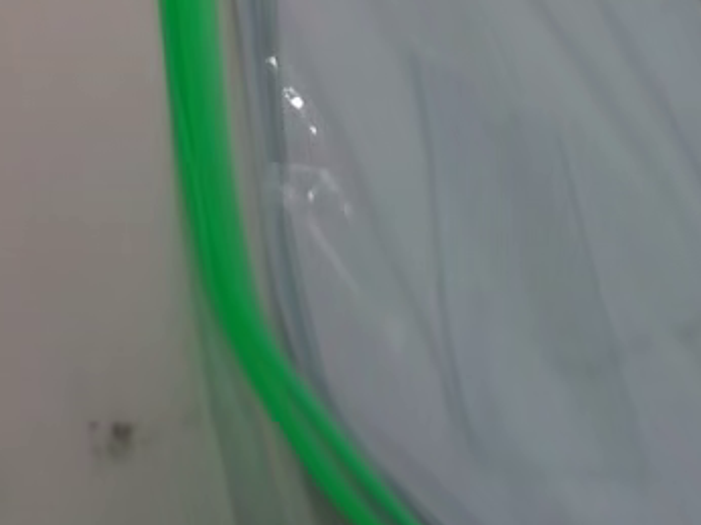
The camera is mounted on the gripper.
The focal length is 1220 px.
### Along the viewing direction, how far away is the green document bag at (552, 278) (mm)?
approx. 277 mm

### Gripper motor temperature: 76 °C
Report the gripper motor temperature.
76 °C

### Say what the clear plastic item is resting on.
A pale surface

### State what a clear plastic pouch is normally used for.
It is normally used to hold and protect things while keeping them visible.

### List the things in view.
A clear plastic pouch with a green edge and a pale surface with dark marks are in view.

